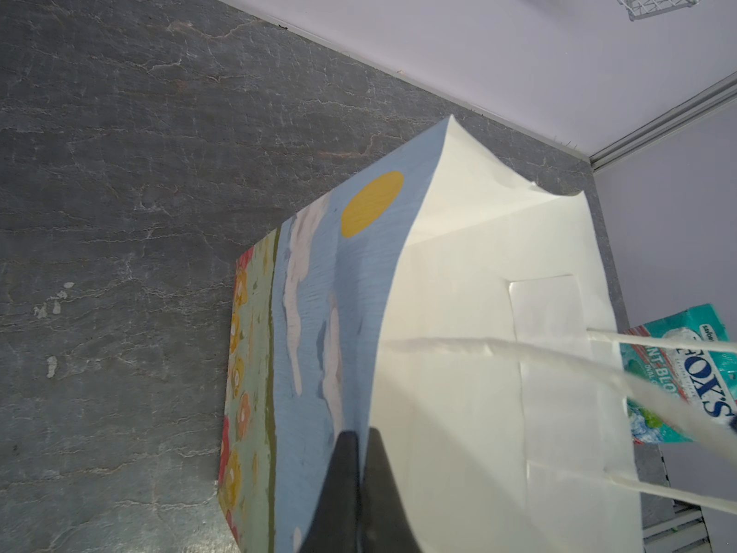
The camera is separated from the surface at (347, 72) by 50.4 cm.
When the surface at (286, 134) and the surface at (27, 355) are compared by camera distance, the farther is the surface at (286, 134).
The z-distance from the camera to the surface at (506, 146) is 65.0 cm.
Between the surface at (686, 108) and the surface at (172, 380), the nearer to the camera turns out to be the surface at (172, 380).
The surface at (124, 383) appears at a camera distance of 28.0 cm.
